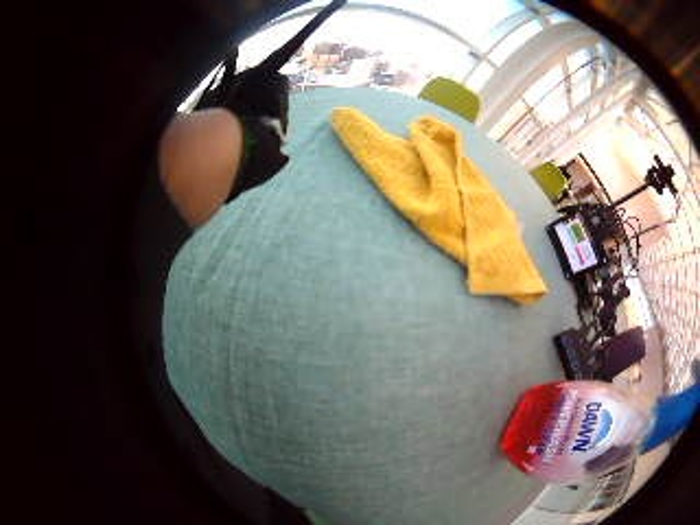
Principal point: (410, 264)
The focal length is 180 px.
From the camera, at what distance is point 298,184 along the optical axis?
13.0cm

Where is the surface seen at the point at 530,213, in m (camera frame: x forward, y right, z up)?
(0.301, 0.243, 0.105)

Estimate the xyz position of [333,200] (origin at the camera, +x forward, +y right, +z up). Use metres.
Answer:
(0.139, -0.066, 0.056)

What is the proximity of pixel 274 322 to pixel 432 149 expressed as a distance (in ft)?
0.731

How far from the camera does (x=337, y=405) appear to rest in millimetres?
81

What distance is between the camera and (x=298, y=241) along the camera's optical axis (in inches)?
4.44

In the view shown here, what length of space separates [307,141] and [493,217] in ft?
0.754

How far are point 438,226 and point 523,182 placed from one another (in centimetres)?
38.6

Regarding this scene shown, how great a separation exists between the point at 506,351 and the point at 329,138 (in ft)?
1.005

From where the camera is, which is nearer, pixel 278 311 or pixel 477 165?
pixel 278 311

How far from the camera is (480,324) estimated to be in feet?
0.481

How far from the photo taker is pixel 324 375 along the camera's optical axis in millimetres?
87

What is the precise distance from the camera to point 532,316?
0.596ft

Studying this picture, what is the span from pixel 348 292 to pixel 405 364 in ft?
0.206

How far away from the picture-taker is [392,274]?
13.4cm

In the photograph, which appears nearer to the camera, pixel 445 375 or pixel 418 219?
pixel 445 375

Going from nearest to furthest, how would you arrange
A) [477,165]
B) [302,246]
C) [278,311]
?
1. [278,311]
2. [302,246]
3. [477,165]

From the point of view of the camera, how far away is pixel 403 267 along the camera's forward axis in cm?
14.0

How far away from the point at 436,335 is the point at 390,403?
6.0 centimetres

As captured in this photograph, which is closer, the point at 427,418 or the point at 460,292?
the point at 427,418

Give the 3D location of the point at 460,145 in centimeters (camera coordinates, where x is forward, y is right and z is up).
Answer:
(18.9, 6.3, 15.1)

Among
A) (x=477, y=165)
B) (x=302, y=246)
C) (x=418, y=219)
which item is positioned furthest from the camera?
(x=477, y=165)

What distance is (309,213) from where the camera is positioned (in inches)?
4.91
